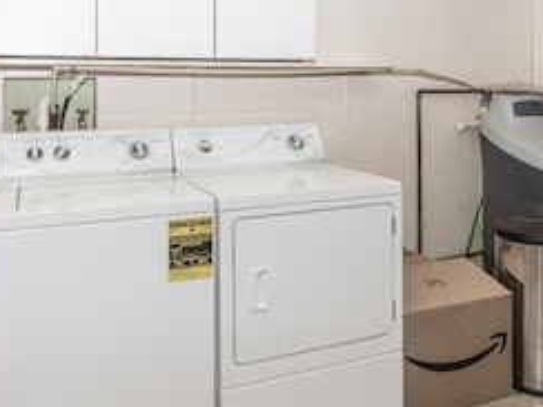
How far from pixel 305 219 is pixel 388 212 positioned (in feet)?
1.14

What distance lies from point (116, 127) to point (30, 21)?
531 mm

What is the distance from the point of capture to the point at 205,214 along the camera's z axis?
216 centimetres

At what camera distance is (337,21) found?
3.48 metres

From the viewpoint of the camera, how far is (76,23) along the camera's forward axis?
286cm

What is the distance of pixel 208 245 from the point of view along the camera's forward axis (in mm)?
2168

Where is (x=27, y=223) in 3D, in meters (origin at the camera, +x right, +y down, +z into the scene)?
(-0.67, 0.06, 1.93)

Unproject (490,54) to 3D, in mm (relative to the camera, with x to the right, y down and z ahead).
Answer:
(1253, -843, 3965)

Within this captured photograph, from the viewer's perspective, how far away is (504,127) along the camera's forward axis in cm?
353

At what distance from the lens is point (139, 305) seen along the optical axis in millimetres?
2082

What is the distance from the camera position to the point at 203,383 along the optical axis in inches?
86.0

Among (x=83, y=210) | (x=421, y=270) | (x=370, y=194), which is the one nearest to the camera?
(x=83, y=210)

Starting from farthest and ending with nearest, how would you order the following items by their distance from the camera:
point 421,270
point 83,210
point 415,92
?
point 415,92
point 421,270
point 83,210

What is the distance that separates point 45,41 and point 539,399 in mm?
2479

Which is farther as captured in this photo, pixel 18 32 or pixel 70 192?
pixel 18 32

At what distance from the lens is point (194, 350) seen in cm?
216

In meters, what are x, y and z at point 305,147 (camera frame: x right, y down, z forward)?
(0.16, -0.24, 3.09)

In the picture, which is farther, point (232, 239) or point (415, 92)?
point (415, 92)

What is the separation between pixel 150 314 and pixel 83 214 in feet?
1.18

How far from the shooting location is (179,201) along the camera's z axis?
7.04 feet

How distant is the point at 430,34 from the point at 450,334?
1.79 meters

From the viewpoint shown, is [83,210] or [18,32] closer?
[83,210]

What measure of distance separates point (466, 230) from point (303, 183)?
175 centimetres
